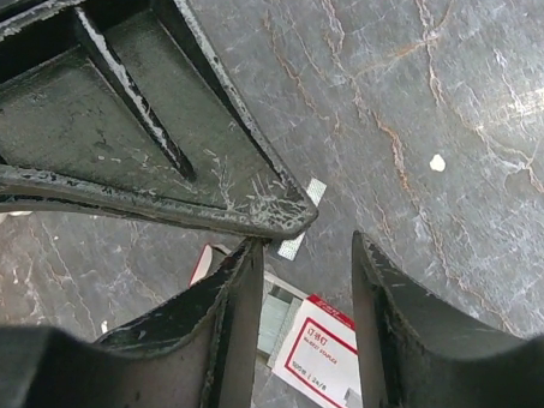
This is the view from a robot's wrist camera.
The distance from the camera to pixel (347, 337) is 203 mm.
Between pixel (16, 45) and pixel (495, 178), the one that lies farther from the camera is pixel (495, 178).
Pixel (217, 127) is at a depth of 130 mm.
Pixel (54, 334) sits 37 mm from the camera.
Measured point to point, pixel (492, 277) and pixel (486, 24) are 108 mm apart.
